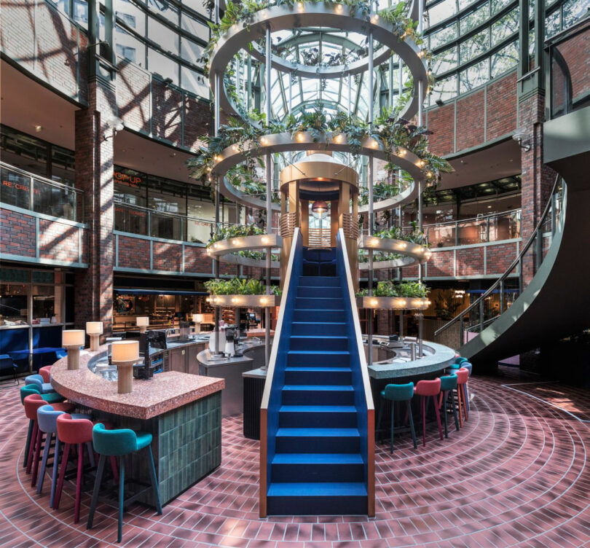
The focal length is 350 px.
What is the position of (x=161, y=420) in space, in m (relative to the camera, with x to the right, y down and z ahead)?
(-1.36, 1.49, 3.60)

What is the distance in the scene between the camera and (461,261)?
1320cm

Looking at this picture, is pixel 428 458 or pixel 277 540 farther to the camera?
pixel 428 458

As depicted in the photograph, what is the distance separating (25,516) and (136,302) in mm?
10661

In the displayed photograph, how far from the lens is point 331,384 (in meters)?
4.70

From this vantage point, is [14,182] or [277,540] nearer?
[277,540]

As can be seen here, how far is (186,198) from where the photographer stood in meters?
17.1

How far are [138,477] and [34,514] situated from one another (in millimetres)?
966

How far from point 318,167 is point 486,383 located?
6703 millimetres

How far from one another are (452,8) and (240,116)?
44.0 feet

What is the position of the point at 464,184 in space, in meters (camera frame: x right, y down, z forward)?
(8.19, -4.31, 17.05)

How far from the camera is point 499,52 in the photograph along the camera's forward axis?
509 inches

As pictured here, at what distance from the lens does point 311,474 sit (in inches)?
146

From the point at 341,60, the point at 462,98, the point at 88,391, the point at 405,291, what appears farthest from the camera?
the point at 462,98

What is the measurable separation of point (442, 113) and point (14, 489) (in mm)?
16190

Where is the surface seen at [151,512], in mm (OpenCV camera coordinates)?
(-1433, 2376, 3512)

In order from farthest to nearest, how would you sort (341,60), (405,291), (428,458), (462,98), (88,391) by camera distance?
(462,98), (341,60), (405,291), (428,458), (88,391)

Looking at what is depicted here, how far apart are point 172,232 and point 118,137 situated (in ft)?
12.1

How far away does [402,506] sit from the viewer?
3607 mm

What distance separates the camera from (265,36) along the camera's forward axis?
5805 millimetres

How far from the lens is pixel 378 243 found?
17.8ft

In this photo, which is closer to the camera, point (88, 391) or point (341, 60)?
point (88, 391)

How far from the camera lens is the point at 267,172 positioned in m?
5.68
